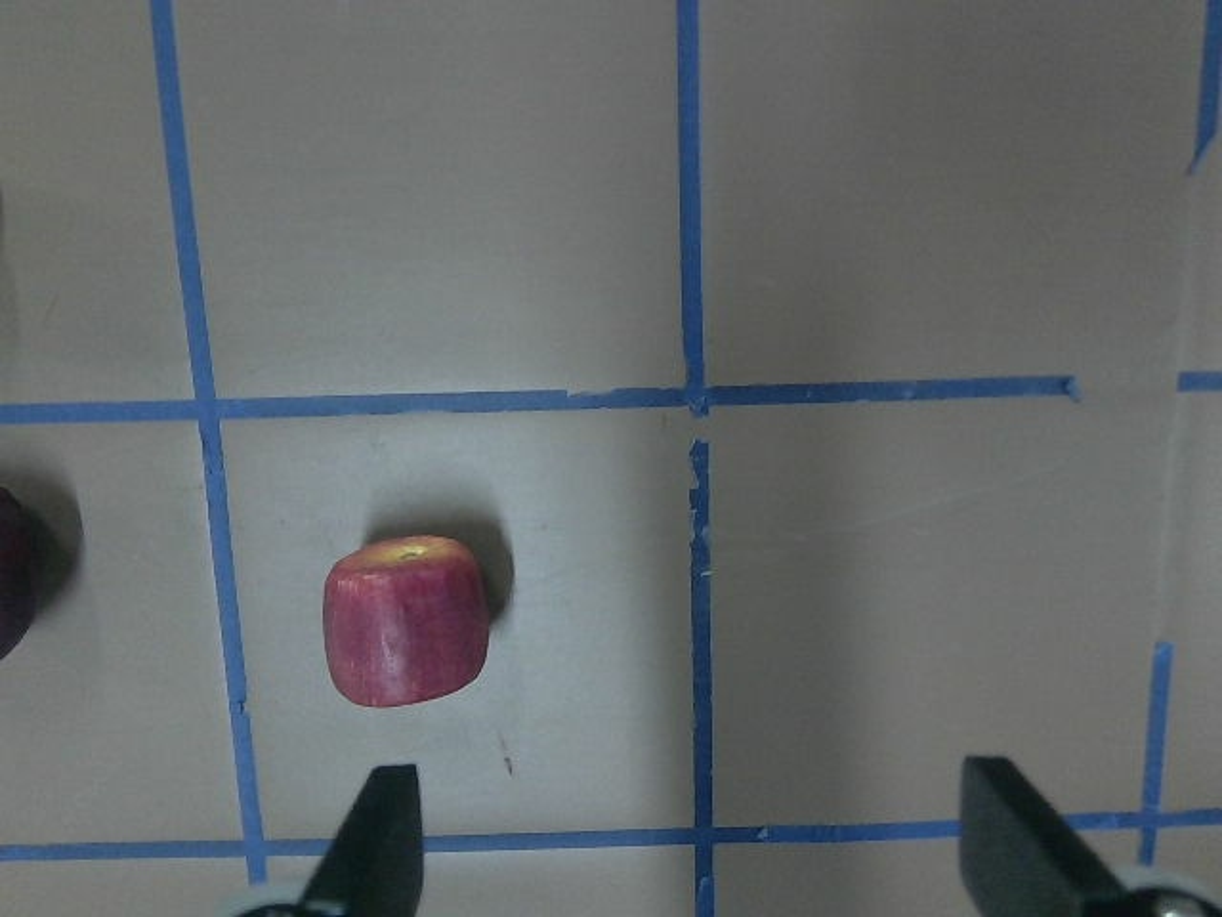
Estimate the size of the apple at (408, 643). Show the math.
True size ≈ 7.8 cm
Opposite edges: (391, 539), (418, 701)
Apparent size = sqrt((418 - 391)^2 + (701 - 539)^2) = 164 px
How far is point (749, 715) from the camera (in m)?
0.47
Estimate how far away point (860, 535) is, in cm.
44.7
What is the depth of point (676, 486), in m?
0.44
